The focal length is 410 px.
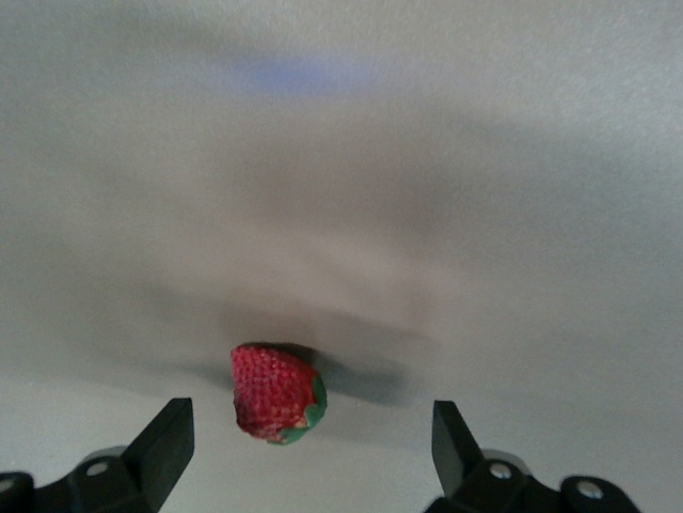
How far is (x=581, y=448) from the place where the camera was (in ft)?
0.587

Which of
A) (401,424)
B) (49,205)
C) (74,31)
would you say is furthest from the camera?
(401,424)

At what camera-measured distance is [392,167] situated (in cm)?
12.9

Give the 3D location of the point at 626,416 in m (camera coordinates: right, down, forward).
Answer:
(0.118, 0.066, 0.170)

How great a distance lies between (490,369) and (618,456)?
80 mm

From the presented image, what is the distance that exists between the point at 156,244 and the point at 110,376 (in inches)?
2.64

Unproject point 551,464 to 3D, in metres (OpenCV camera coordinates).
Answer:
(0.093, 0.092, 0.183)

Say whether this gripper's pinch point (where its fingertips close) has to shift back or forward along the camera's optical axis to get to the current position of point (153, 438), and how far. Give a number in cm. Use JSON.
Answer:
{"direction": "back", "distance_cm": 4.3}

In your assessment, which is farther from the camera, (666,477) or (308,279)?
(666,477)

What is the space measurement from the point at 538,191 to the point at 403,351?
0.243ft

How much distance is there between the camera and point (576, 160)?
0.126m

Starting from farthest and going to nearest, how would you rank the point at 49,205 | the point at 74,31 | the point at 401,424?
the point at 401,424 → the point at 49,205 → the point at 74,31

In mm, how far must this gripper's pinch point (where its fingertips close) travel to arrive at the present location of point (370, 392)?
23

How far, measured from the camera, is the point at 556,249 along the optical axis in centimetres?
13.9

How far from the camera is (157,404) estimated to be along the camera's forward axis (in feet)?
0.570

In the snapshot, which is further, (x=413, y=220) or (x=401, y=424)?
(x=401, y=424)

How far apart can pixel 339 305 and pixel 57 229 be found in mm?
101

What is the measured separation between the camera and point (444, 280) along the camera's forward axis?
145mm

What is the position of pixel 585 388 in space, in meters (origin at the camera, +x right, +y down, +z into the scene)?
(0.097, 0.052, 0.164)

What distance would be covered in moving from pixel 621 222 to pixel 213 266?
0.138 meters

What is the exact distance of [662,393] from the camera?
0.165 meters

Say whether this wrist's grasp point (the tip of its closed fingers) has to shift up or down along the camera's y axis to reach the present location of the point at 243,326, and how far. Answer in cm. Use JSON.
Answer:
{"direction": "up", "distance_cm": 3.4}

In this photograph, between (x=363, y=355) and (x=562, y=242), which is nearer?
(x=562, y=242)

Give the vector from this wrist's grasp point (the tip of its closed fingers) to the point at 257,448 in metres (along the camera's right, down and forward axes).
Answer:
(-0.028, 0.025, 0.020)

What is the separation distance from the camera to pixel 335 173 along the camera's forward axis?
13.0cm

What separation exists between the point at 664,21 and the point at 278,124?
109 millimetres

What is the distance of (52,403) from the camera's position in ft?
0.574
